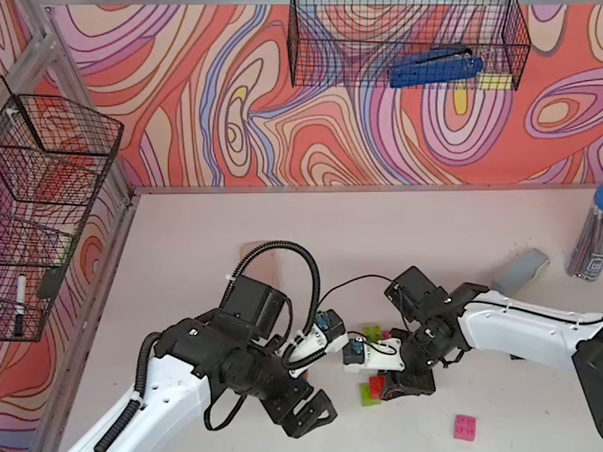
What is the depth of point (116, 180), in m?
1.206
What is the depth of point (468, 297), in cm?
70.7
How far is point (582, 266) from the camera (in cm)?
103.9
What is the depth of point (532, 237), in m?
1.137
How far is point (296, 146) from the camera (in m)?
1.179
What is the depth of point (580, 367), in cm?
51.4
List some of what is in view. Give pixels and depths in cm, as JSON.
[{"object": "magenta lego brick", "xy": [465, 427], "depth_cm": 87.3}]
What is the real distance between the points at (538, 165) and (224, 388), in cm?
89.9
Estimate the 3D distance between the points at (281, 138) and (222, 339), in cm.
67.8
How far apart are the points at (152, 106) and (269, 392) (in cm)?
69.9
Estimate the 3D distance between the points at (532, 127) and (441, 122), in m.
0.194
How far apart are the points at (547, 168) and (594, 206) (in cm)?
30.6
